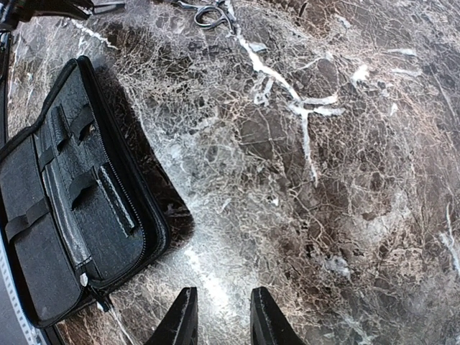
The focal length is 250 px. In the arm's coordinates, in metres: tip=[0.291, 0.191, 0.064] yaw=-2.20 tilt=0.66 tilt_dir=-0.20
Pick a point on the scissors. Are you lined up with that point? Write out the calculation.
Scissors: at (202, 10)
Spot straight below the gripper: (251, 269)
Error right in the image ≈ -0.034 m
Error up in the image ≈ 0.204 m
Image right, in the arm's axes = (cos(yaw), sin(yaw)) = (cos(-2.20), sin(-2.20)) = (-0.589, -0.808)
Image up, in the arm's axes = (-sin(yaw), cos(yaw)) = (0.808, -0.589)
Move = error right · image right + error up · image up = -0.034 · (-0.589, -0.808) + 0.204 · (0.808, -0.589) = (0.185, -0.093) m
Target = tip + move = (0.291, 0.191) + (0.185, -0.093) = (0.476, 0.098) m
Distance to move = √(0.185² + (-0.093)²) = 0.207 m
Lined up (within 0.02 m)? 0.207 ≥ 0.02, so no
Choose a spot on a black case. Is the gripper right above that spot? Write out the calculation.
Black case: at (83, 224)
Spot straight below the gripper: (251, 269)
Error right in the image ≈ -0.142 m
Error up in the image ≈ 0.023 m
Image right, in the arm's axes = (cos(yaw), sin(yaw)) = (cos(-2.20), sin(-2.20)) = (-0.589, -0.808)
Image up, in the arm's axes = (-sin(yaw), cos(yaw)) = (0.808, -0.589)
Move = error right · image right + error up · image up = -0.142 · (-0.589, -0.808) + 0.023 · (0.808, -0.589) = (0.102, 0.101) m
Target = tip + move = (0.291, 0.191) + (0.102, 0.101) = (0.393, 0.292) m
Distance to move = √(0.102² + 0.101²) = 0.144 m
Lined up (within 0.02 m)? 0.144 ≥ 0.02, so no
